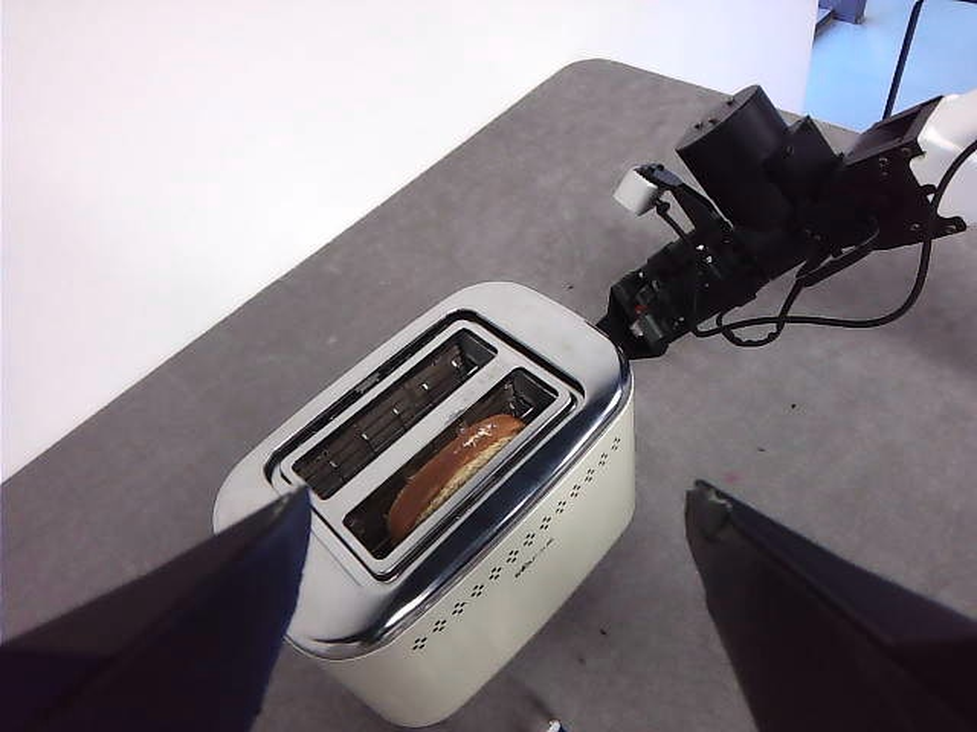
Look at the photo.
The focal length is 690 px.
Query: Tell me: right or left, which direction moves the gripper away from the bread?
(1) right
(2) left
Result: (1)
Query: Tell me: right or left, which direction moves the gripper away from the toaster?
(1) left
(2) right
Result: (2)
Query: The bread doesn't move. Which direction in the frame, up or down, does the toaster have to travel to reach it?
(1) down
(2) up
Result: (2)
